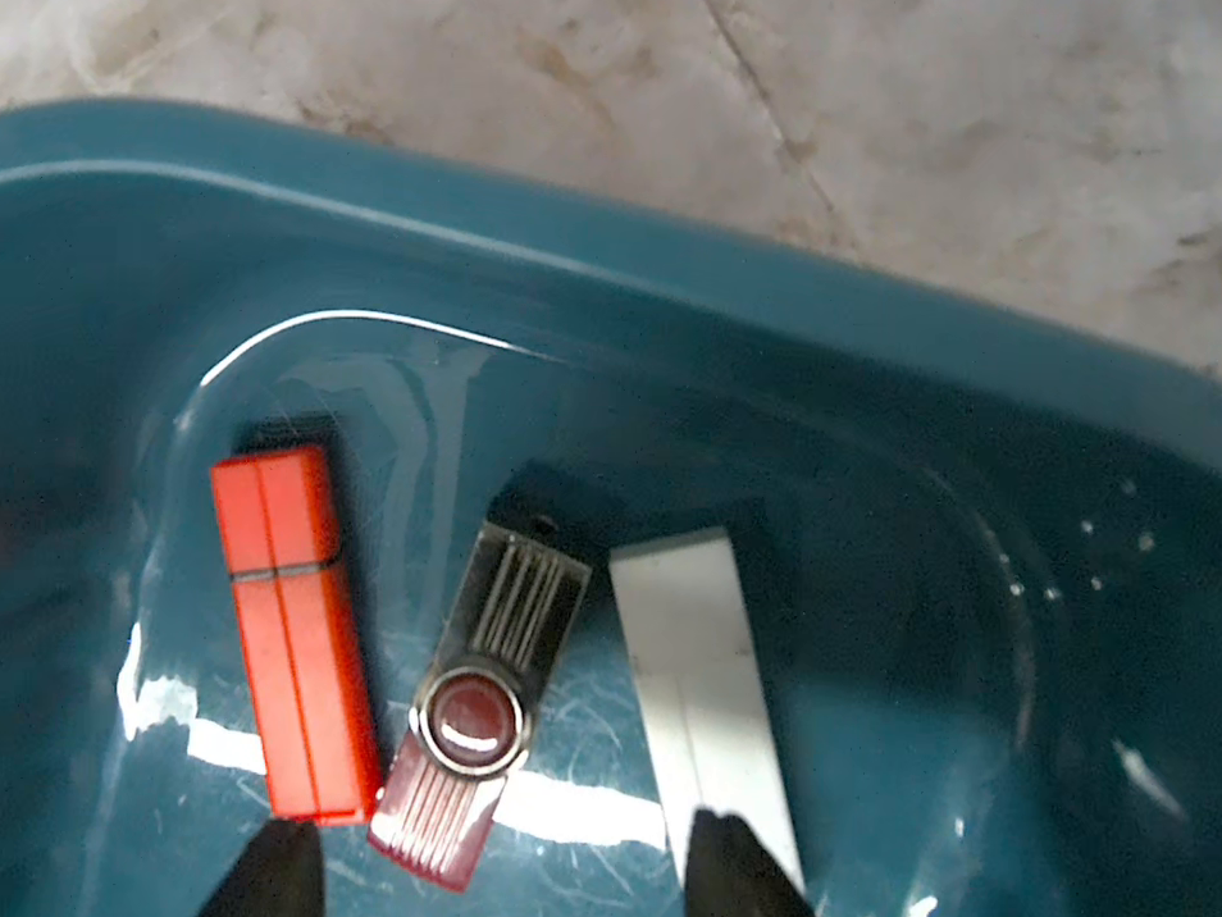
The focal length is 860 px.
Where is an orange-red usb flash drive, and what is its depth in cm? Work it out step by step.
Position in the image: (274, 489)
Edge pixels: (265, 454), (331, 823)
Apparent span = sqrt((331 - 265)^2 + (823 - 454)^2) = 375 px
Actual span ≈ 5.4 cm
Depth = focal length * actual span / apparent span = 860 * 5.4 / 375 = 12.4 cm
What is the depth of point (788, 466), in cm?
12.4
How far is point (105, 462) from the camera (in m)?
0.131
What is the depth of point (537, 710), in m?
0.125
